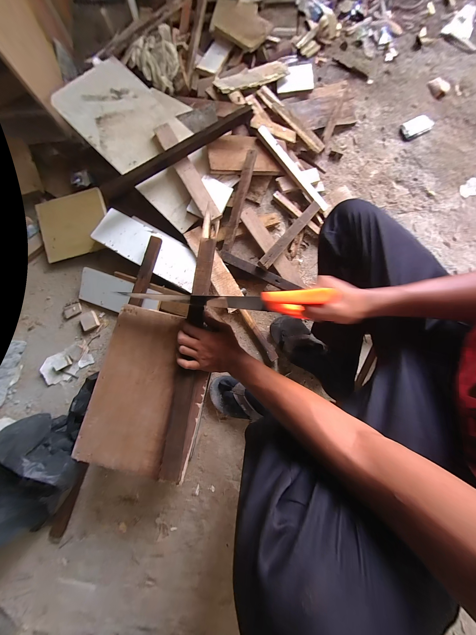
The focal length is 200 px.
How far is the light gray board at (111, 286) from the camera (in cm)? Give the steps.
Opposite edges: (80, 283), (158, 309)
Physical size ~ 26.0 cm
Apparent size = sqrt((158 - 80)**2 + (309 - 283)**2) = 82 px
Distance = focal length * physical size / apparent size = 200 * 26.0 / 82 = 63.4 cm
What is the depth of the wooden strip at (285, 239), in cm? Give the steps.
Opposite edges: (318, 204), (261, 267)
Physical size ~ 28.4 cm
Apparent size = sqrt((318 - 261)**2 + (267 - 204)**2) = 85 px
Distance = focal length * physical size / apparent size = 200 * 28.4 / 85 = 66.8 cm
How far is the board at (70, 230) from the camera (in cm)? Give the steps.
Opposite edges: (39, 230), (106, 211)
Physical size ~ 22.6 cm
Apparent size = sqrt((106 - 39)**2 + (230 - 211)**2) = 70 px
Distance = focal length * physical size / apparent size = 200 * 22.6 / 70 = 64.6 cm
